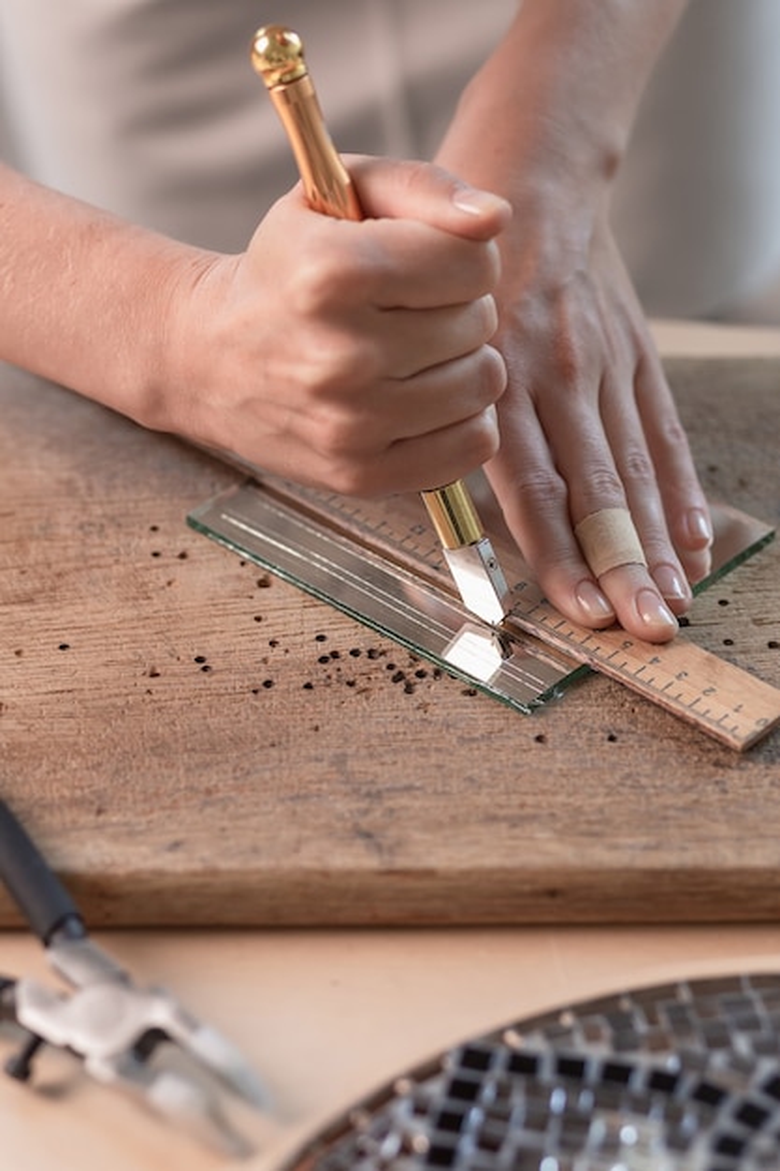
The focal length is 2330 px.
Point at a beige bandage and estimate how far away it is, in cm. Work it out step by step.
Pixel: (608, 541)
Edges: (580, 520), (646, 563)
Span in the image = √((646 - 580)² + (563 - 520)²) = 79 px
Actual span ≈ 2.3 cm
Depth = focal length × actual span / span in the image = 2330 × 2.3 / 79 = 67.8 cm
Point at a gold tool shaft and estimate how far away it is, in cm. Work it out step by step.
Pixel: (343, 204)
Edges: (270, 25), (494, 620)
Span in the image = √((494 - 270)² + (620 - 25)²) = 636 px
Actual span ≈ 16.2 cm
Depth = focal length × actual span / span in the image = 2330 × 16.2 / 636 = 59.3 cm
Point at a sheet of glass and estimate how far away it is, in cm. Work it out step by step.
Pixel: (412, 573)
Edges: (193, 522), (715, 578)
Span in the image = √((715 - 193)² + (578 - 522)²) = 525 px
Actual span ≈ 15.5 cm
Depth = focal length × actual span / span in the image = 2330 × 15.5 / 525 = 68.8 cm
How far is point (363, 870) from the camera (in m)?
0.58
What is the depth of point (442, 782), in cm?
60.8
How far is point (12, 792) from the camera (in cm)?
61.2
